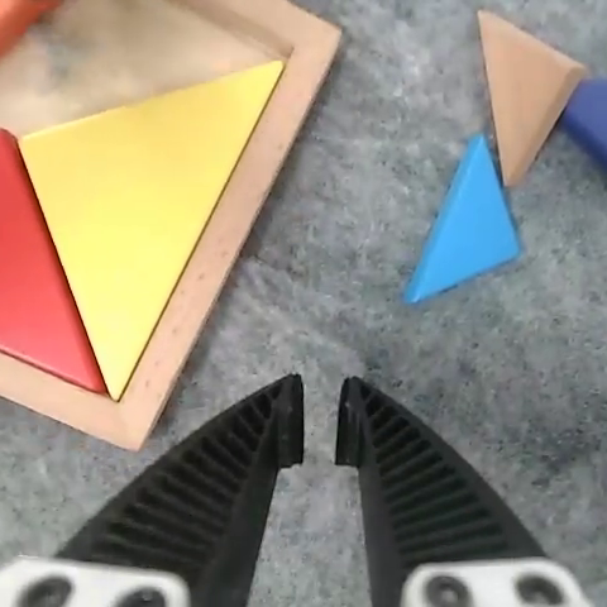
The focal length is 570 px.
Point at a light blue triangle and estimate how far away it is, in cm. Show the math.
Location: (473, 234)
Opposite edges: (439, 216), (519, 251)
Span in pixels = √((519 − 439)² + (251 − 216)²) = 87 px
Actual span ≈ 2.4 cm
Depth = focal length × actual span ÷ span in pixels = 570 × 2.4 ÷ 87 = 15.7 cm
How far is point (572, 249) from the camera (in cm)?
16.7
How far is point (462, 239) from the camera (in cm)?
15.3
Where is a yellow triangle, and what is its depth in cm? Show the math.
Location: (130, 177)
Opposite edges: (20, 142), (201, 232)
Span in pixels = √((201 − 20)² + (232 − 142)²) = 202 px
Actual span ≈ 4.9 cm
Depth = focal length × actual span ÷ span in pixels = 570 × 4.9 ÷ 202 = 13.8 cm
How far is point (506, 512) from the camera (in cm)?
8.9
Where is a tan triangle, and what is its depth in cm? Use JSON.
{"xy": [531, 79], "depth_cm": 15.1}
